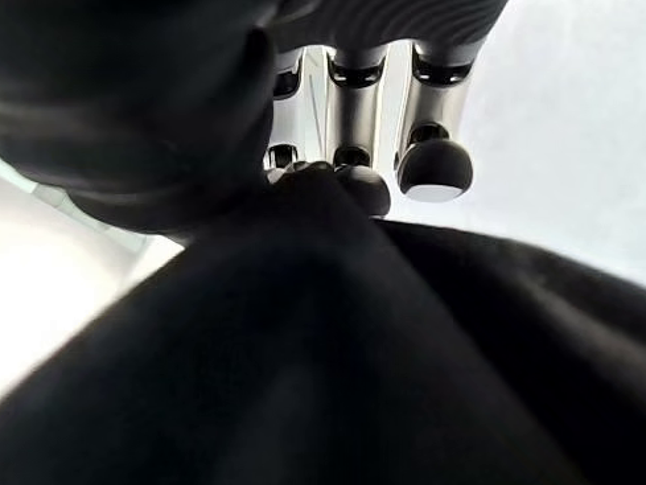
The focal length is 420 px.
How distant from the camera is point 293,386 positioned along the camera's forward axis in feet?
0.185

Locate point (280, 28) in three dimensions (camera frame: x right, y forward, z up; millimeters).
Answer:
(-8, 83, 41)

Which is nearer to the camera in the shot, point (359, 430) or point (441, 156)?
point (359, 430)

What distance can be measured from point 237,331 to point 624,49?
27.13 inches

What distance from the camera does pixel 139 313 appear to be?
0.217ft

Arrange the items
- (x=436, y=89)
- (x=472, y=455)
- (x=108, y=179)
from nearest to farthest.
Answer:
(x=472, y=455), (x=108, y=179), (x=436, y=89)

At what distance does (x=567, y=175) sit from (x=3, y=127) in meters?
0.698

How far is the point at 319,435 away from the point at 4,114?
0.215 feet

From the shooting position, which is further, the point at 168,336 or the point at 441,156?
the point at 441,156

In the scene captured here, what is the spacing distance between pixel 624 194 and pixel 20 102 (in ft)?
2.316

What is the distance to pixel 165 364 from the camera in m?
0.059

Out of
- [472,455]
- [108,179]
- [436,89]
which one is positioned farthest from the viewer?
[436,89]

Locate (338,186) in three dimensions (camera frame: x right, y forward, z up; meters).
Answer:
(0.003, 0.093, 0.012)

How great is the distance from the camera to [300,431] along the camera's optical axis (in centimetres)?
5.2

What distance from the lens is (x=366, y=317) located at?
6.5cm

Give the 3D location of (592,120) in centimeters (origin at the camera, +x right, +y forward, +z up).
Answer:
(36.7, 59.7, 16.5)

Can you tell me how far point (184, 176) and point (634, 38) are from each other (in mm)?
680

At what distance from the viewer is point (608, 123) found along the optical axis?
58.7 cm

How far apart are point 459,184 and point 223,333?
0.097m

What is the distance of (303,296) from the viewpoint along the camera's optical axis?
6.8 cm

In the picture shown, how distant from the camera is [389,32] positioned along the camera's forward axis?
0.276 ft

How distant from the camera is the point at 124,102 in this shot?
0.201ft
